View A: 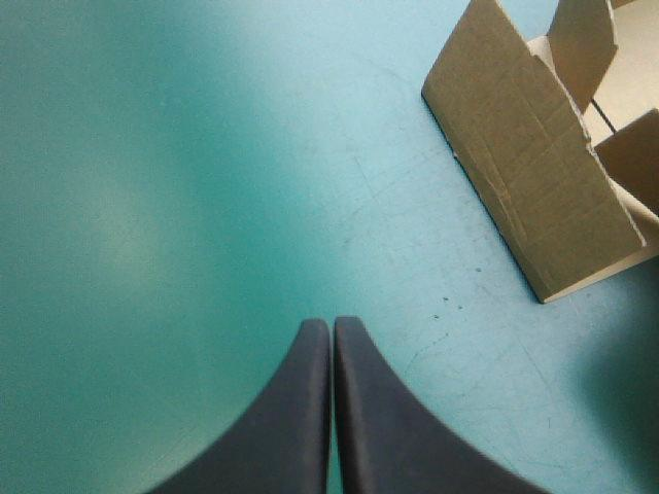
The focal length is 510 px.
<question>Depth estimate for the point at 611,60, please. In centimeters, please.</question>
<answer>27.0 cm</answer>
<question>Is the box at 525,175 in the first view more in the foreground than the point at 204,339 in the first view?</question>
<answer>yes</answer>
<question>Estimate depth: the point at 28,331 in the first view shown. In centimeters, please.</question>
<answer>38.0 cm</answer>
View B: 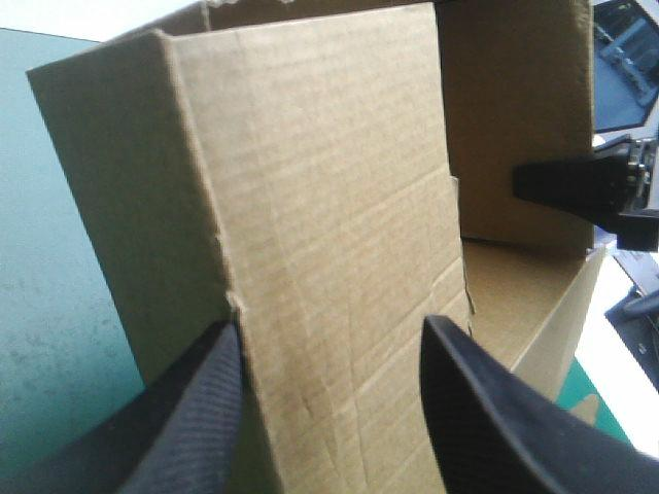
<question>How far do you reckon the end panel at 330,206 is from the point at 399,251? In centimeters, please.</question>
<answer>3.7 cm</answer>
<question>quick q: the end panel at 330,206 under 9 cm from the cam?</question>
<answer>no</answer>
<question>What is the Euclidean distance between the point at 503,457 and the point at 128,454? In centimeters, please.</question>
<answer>5.0 cm</answer>
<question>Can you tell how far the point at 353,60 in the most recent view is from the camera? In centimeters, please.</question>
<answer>14.2 cm</answer>
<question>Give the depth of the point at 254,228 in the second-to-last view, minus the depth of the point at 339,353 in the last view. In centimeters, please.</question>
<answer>23.8 cm</answer>
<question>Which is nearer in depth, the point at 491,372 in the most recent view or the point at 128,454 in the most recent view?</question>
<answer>the point at 128,454 in the most recent view</answer>
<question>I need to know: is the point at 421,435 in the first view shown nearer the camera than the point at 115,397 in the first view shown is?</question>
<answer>yes</answer>
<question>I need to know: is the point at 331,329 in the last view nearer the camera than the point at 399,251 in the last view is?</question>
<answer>yes</answer>
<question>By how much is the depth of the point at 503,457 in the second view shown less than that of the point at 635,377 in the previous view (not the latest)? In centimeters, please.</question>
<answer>24.3 cm</answer>
